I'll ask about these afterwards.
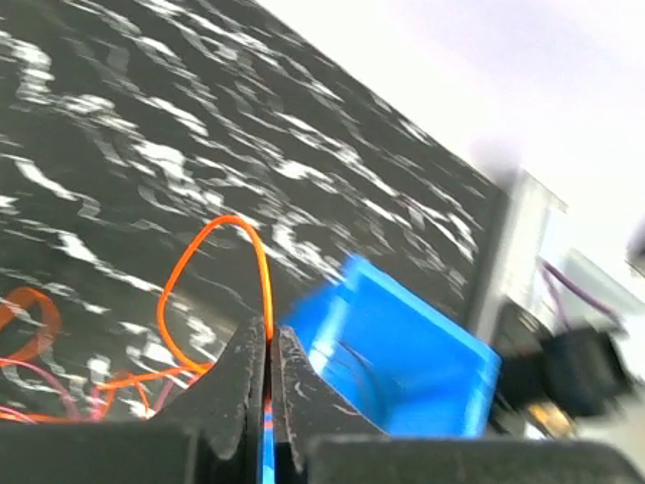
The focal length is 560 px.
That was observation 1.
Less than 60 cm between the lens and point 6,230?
Yes
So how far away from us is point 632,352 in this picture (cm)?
50.2 cm, roughly.
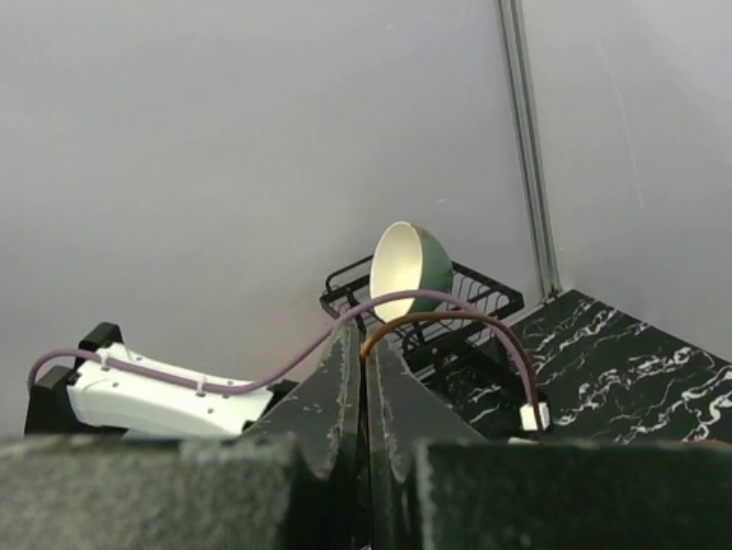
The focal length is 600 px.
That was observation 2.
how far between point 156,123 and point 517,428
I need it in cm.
approx 68.7 cm
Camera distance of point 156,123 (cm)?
The depth is 79.3 cm.
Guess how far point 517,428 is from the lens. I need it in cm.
Close to 91.5 cm.
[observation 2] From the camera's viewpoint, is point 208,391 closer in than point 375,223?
Yes
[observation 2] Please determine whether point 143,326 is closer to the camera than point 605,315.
Yes
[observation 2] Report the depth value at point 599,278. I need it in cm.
It's roughly 109.9 cm from the lens.
